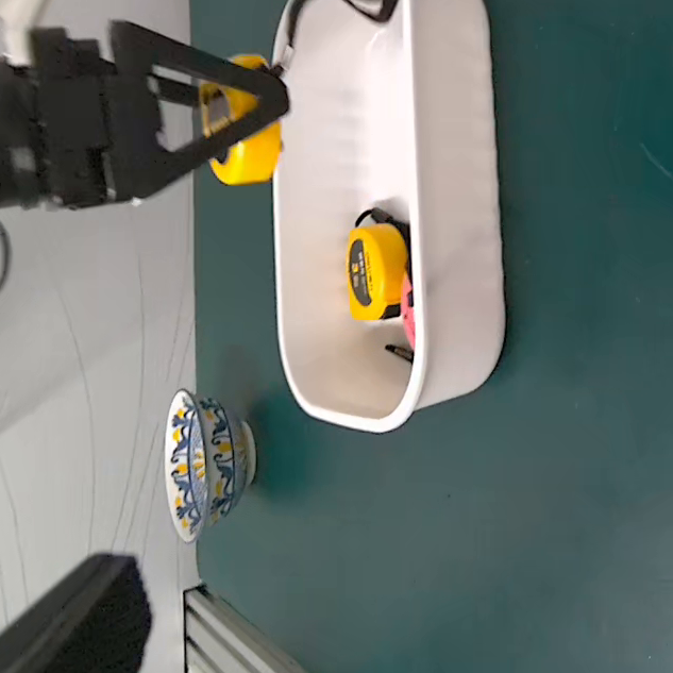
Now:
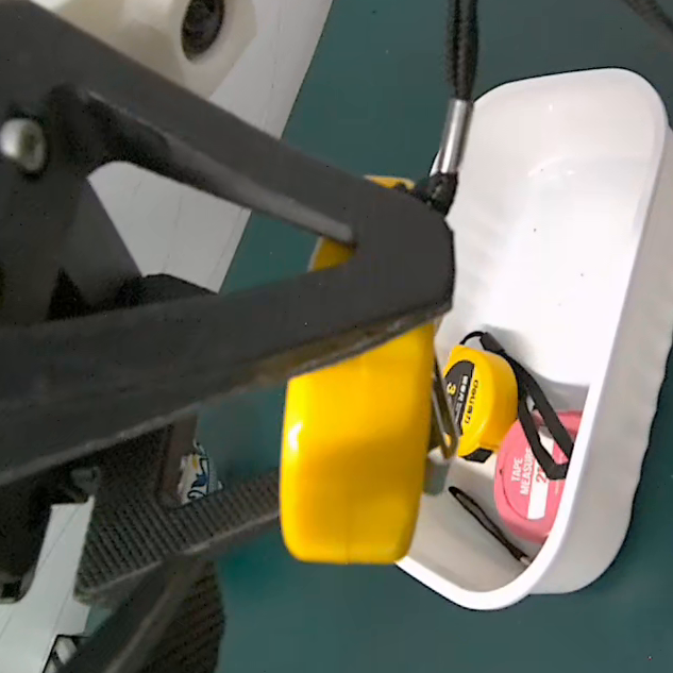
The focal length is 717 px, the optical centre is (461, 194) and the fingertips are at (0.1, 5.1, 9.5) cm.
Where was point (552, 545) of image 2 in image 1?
[420, 354]
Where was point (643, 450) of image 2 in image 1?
[498, 251]
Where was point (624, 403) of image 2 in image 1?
[456, 217]
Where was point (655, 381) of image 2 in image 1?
[488, 190]
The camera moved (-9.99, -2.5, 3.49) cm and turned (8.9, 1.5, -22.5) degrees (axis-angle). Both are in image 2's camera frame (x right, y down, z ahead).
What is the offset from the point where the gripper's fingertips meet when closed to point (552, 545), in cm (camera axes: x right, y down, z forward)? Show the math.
Match in image 1: (420, 354)
Lens distortion: small
Without the rotation = (420, 354) rotated by (-8.9, -1.5, 22.5) degrees = (316, 440)
Shift in x = 316 - 552 = -236 px
Pixels from centre = 316 - 461 = -145 px
Depth = (focal length * move right - pixels from centre * move ahead) / shift = (717 * (-9.99) - (-145) * 3.49) / (-236) = (-7162.83 - (-506.05)) / (-236) = -6656.78 / (-236) = 28.2 cm
Right of the camera ≈ 3.6 cm
Down from the camera ≈ 12.9 cm
From the fingertips = (right, down, depth) - fingertips = (3.6, 12.9, 28.2) - (0.1, 5.1, 9.5) = (3.5, 7.8, 18.7) cm
Between the fingers? no
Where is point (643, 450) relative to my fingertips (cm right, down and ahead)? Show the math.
Match in image 1: (498, 251)
Lens distortion: small
Without the rotation = (498, 251) rotated by (-8.9, -1.5, 22.5) degrees = (433, 369)
Shift in x = 433 - 643 = -210 px
Pixels from centre = 433 - 461 = -28 px
Depth = (focal length * move right - pixels from centre * move ahead) / shift = (717 * (-9.99) - (-28) * 3.49) / (-210) = (-7162.83 - (-97.72)) / (-210) = -7065.11 / (-210) = 33.6 cm
Right of the camera ≈ 8.5 cm
Down from the camera ≈ 11.2 cm
From the fingertips = (right, down, depth) - fingertips = (8.5, 11.2, 33.6) - (0.1, 5.1, 9.5) = (8.4, 6.1, 24.1) cm
Between the fingers? no
